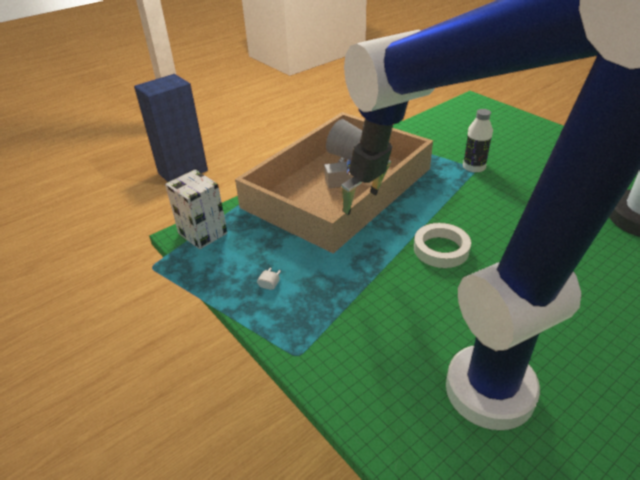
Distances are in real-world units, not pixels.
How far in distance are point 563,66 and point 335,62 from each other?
4.635ft

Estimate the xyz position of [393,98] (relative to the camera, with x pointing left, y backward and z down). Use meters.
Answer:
(-0.105, -0.742, -0.202)

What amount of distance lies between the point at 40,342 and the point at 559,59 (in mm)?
1698

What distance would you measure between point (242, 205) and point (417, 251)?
39.3 cm

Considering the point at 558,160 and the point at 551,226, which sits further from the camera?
the point at 551,226

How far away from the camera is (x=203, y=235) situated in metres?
1.032

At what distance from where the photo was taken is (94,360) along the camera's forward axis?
1596 millimetres

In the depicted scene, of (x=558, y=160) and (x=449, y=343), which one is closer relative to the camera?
(x=558, y=160)

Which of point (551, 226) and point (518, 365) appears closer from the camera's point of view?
point (551, 226)

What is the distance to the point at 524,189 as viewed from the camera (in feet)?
3.815

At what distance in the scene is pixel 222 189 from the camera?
90.36 inches

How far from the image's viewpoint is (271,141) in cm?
261.2

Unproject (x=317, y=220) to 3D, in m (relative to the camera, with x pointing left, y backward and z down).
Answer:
(0.005, -0.995, -0.037)

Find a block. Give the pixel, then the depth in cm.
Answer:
(336, 174), 116.6 cm

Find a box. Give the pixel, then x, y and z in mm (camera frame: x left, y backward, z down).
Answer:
[197, 208], at (233, -990, -60)

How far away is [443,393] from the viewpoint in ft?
2.523

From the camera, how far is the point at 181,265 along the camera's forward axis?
100.7 centimetres

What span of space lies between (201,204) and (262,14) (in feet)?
8.402

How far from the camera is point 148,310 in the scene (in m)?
1.749
